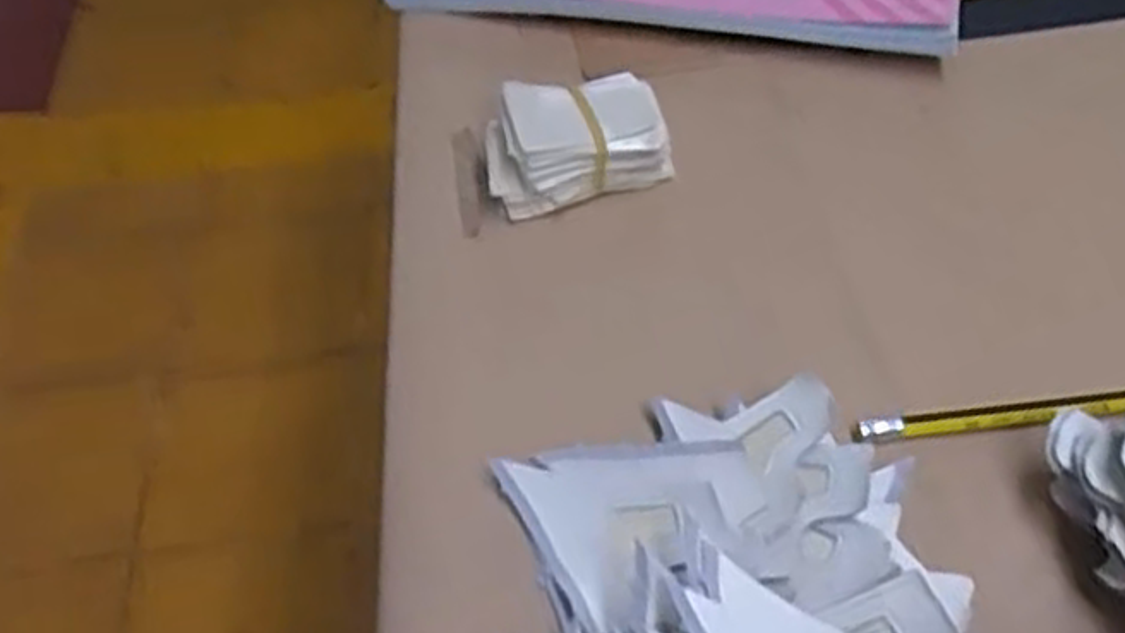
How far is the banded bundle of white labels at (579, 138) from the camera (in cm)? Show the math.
Opposite edges: (484, 146), (671, 147)
Actual span ≈ 7.3 cm
Span in the image = √((671 − 484)² + (147 − 146)²) = 187 px
Focal length ≈ 1210 px
Distance = focal length × actual span ÷ span in the image = 1210 × 7.3 ÷ 187 = 47.2 cm
